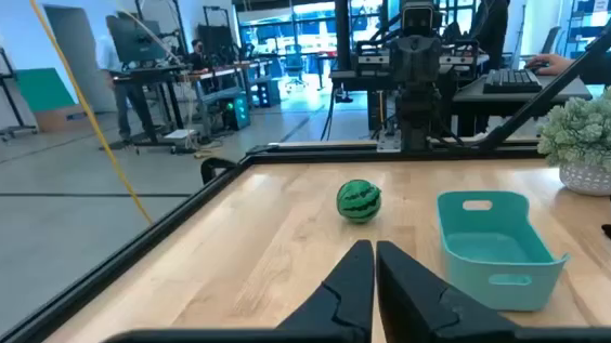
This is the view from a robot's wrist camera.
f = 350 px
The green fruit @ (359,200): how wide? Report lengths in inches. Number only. 2.3
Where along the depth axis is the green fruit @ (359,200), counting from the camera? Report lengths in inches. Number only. 18.1
